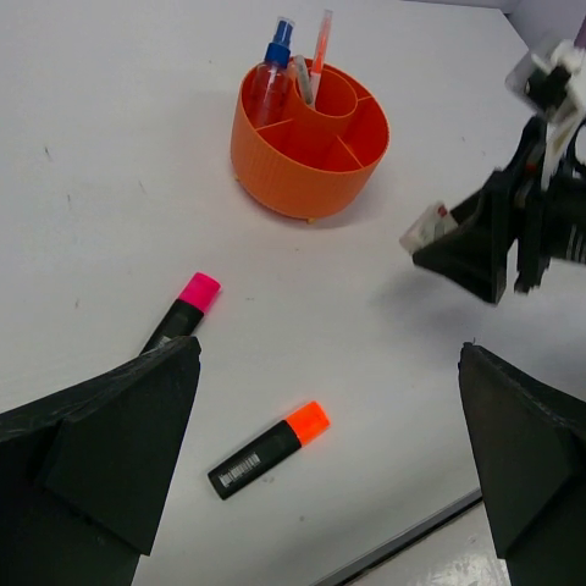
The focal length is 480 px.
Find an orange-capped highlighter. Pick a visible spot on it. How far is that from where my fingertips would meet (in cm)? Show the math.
Where the fingertips would meet: at (325, 351), depth: about 14.9 cm
Orange-capped highlighter: at (269, 448), depth: about 37.8 cm
Ahead = object depth - fingertip depth = 37.8 - 14.9 = 22.9 cm
Right of the fingertips: about -5.4 cm
Down from the fingertips: about 10.3 cm
Straight-line distance = sqrt(ahead^2 + right^2 + down^2) = sqrt(22.9^2 + (-5.4)^2 + 10.3^2) = 25.7 cm
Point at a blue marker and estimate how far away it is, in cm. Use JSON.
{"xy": [276, 61], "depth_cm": 44.7}
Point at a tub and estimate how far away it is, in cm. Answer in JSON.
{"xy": [309, 128], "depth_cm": 43.2}
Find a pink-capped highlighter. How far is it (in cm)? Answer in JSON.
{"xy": [184, 311], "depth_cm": 40.2}
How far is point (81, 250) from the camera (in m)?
0.411
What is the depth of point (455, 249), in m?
0.353
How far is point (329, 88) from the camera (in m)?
0.459
